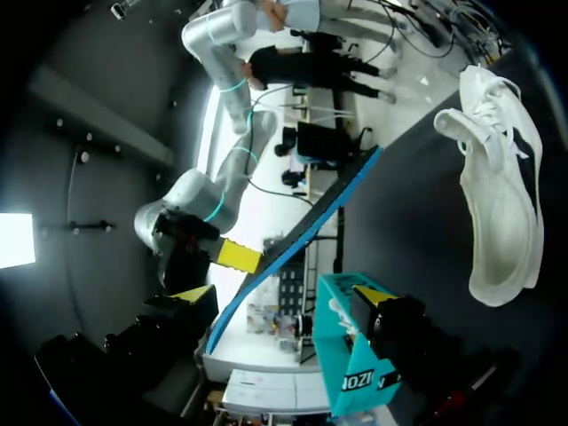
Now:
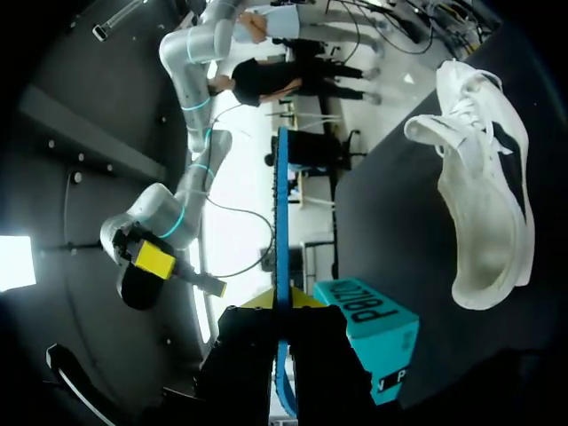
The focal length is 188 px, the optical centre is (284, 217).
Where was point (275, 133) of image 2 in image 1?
[287, 124]
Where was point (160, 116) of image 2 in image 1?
[171, 100]
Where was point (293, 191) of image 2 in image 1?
[300, 183]
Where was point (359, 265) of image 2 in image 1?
[365, 261]
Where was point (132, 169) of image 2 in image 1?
[140, 152]
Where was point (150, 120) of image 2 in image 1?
[161, 103]
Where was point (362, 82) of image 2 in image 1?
[378, 81]
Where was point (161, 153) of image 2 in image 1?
[171, 137]
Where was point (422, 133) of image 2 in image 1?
[449, 127]
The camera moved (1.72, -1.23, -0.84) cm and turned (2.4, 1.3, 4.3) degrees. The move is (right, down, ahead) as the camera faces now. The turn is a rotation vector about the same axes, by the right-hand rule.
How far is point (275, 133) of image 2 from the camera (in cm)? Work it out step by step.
Same point in image 1: (287, 124)
Lens distortion: too large to triangulate
Depth by eye ~ 327.6 cm
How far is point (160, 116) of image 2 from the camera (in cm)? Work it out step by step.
Same point in image 1: (171, 100)
Lens distortion: too large to triangulate
Depth by eye ~ 267.9 cm
